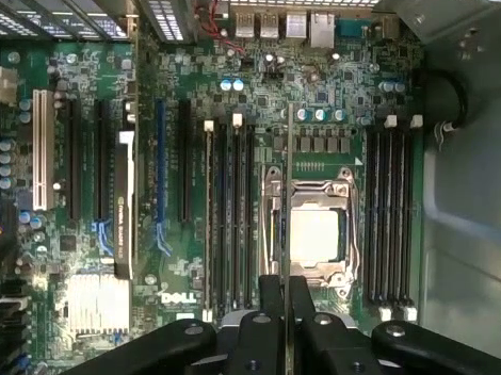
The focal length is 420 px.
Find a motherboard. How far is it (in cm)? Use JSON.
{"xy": [172, 173], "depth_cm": 31.8}
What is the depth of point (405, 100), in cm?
32.9
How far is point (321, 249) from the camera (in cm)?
32.0
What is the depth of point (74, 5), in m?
0.23
